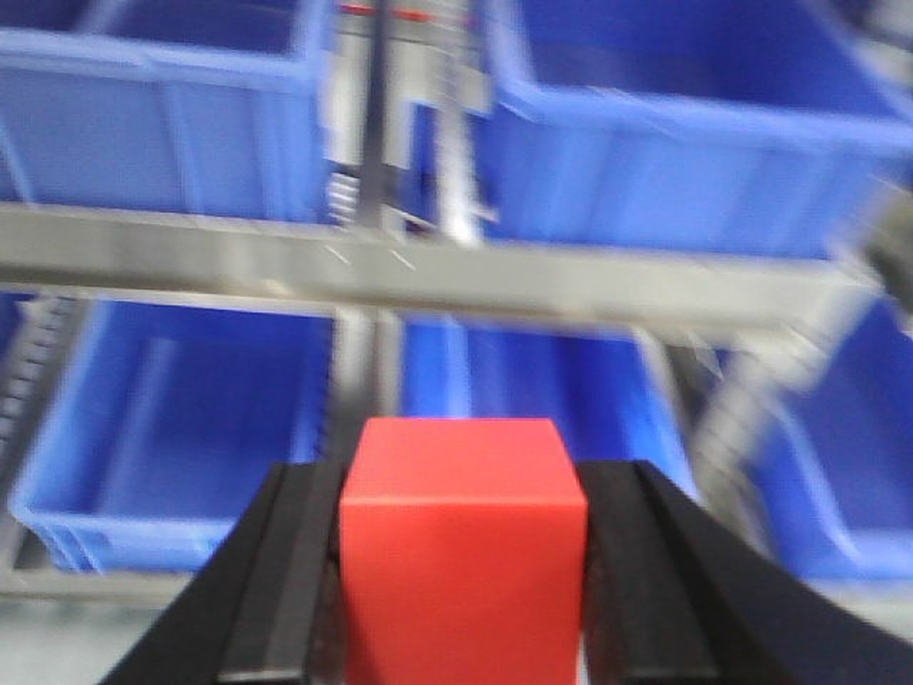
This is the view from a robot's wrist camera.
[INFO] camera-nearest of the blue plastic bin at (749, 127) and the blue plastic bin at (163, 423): blue plastic bin at (749, 127)
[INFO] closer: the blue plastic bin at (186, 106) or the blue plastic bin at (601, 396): blue plastic bin at (186, 106)
